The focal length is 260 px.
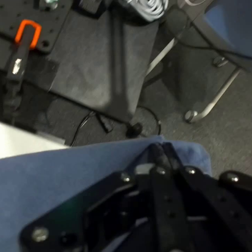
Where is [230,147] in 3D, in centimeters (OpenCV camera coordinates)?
(54.4, 11.2, 136.6)

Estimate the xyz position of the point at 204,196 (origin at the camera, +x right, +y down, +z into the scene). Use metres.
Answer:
(0.030, 0.027, 0.101)

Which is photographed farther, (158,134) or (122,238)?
(158,134)

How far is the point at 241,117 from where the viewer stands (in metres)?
1.45

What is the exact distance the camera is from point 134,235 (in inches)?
3.50

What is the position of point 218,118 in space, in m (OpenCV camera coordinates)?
(0.487, -0.038, 1.391)

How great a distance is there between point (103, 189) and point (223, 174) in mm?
58

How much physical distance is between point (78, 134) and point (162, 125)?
0.41m

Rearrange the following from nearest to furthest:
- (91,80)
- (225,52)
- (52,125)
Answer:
1. (91,80)
2. (225,52)
3. (52,125)

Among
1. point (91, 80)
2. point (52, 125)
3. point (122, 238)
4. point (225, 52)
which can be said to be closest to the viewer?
point (122, 238)

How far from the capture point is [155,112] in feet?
4.13

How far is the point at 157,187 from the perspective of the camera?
0.351 ft

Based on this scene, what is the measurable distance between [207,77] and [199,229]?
4.748 ft

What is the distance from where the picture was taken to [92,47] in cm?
41.1

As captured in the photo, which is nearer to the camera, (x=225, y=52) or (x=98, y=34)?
(x=98, y=34)

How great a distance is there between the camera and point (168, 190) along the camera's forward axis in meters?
0.10

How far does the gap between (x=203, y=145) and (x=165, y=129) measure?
217 mm

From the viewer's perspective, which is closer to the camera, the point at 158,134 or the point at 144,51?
the point at 144,51

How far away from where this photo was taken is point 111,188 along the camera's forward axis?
0.365 ft

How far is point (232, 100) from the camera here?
4.804ft

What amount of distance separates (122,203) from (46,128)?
102.4cm

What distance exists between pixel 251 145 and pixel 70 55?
1298 mm

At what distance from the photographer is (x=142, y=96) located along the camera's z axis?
1264 millimetres
